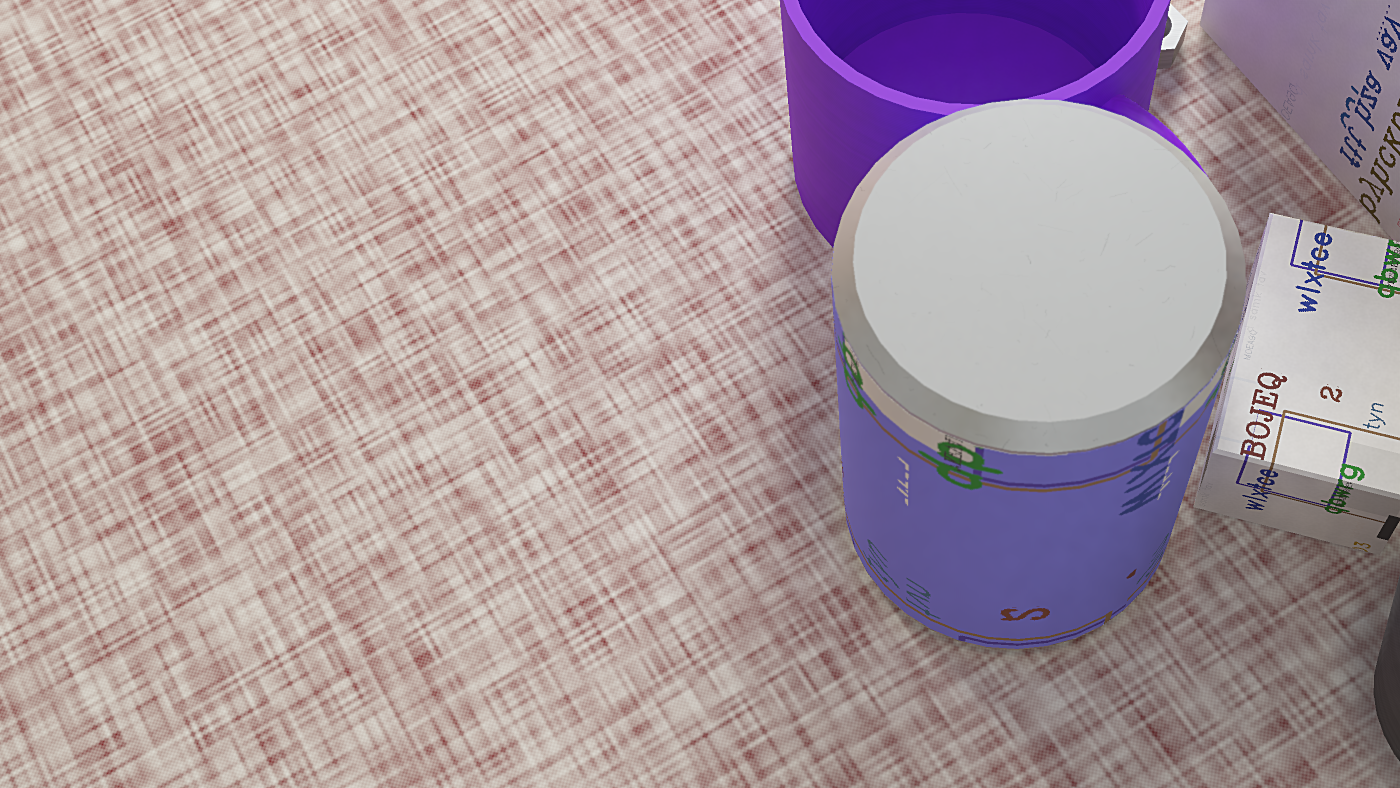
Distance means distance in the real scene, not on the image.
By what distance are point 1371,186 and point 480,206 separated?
219 mm

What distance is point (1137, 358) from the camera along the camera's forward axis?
1.098ft

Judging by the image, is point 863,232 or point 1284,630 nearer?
point 863,232

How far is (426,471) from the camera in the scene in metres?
0.460

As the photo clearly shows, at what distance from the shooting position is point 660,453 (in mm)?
457

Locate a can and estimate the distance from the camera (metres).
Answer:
(1027,364), 0.336 metres

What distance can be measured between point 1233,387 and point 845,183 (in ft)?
0.323

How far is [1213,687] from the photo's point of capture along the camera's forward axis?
1.376 ft

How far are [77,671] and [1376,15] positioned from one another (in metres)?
0.328

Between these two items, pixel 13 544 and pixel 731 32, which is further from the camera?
pixel 731 32

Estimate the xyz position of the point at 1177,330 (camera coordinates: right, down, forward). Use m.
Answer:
(0.083, -0.011, 0.336)

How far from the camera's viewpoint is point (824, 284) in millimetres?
474

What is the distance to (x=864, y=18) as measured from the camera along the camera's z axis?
0.492 meters

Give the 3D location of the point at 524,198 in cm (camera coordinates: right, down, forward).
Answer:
(-4.5, -5.0, 49.3)

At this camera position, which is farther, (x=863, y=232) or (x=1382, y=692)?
(x=1382, y=692)

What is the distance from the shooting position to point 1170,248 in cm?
34.4

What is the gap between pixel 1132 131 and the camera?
0.356m

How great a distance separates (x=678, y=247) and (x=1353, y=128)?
0.164 m
